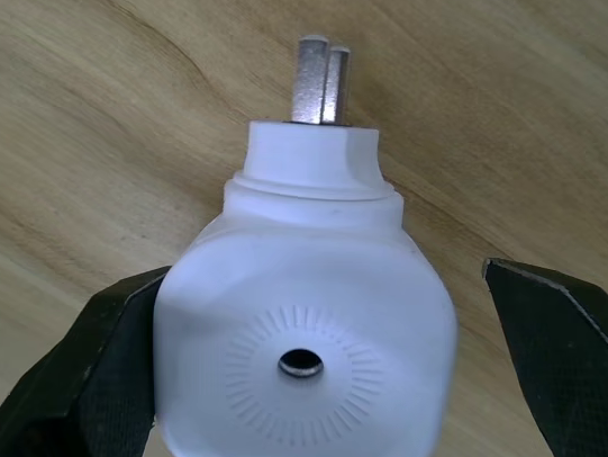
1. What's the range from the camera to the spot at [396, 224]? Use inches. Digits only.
3.2
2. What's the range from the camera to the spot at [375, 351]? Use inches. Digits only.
3.0
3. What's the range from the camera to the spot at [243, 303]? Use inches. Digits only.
3.0
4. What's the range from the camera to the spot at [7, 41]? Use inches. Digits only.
3.9
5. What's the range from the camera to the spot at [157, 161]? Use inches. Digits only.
4.2
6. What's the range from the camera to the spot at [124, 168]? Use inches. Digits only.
4.2
